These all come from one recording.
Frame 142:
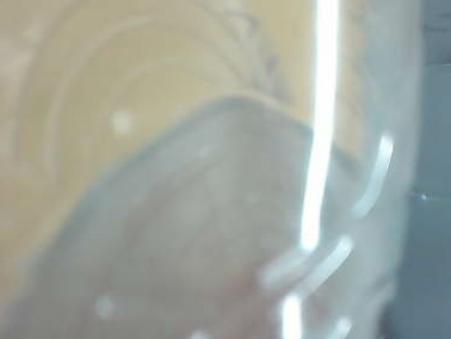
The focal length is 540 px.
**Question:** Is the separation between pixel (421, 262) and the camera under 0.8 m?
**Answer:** No

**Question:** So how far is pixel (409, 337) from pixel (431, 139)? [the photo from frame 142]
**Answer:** About 0.62 m, straight-line.

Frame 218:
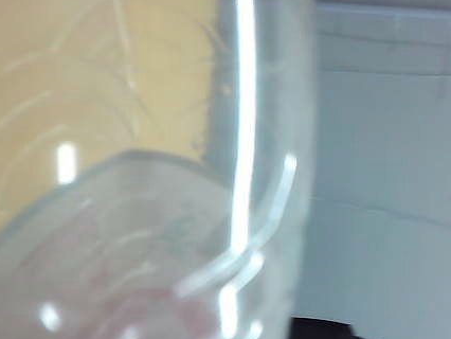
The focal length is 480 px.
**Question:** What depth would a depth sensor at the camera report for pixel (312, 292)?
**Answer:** About 1.68 m.

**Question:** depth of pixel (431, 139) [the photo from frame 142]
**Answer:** I'd say 1.58 m.

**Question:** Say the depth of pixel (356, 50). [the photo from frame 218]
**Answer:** About 1.58 m from the camera.

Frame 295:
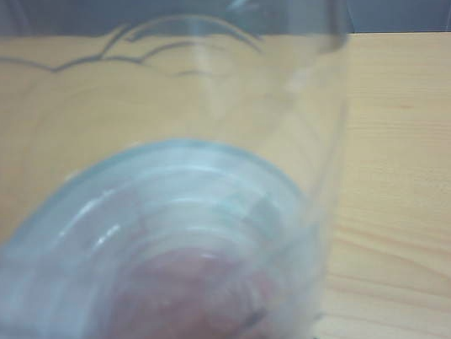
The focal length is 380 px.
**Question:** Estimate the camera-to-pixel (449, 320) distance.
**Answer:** Roughly 0.18 m from the viewpoint.

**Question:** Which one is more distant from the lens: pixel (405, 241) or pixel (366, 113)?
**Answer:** Pixel (366, 113), by depth.

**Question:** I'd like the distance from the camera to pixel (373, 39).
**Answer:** About 0.47 m from the camera.

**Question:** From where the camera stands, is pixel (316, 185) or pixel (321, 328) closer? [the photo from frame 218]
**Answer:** Pixel (321, 328) sits closer.

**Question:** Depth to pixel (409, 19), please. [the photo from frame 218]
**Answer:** Pixel (409, 19) sits about 1.54 m away.

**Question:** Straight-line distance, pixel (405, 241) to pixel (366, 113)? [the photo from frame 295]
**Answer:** Roughly 0.15 m in a straight line.

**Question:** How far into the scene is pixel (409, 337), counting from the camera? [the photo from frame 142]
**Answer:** 1.66 m from the camera.

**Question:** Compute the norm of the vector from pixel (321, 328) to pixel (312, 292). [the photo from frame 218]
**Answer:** roughly 0.33 m

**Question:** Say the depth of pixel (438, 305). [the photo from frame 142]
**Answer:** That's 1.61 m.

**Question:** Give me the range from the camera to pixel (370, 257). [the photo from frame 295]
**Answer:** I'd say 0.21 m.

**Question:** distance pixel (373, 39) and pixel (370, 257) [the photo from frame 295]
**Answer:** It comes to 0.35 m.

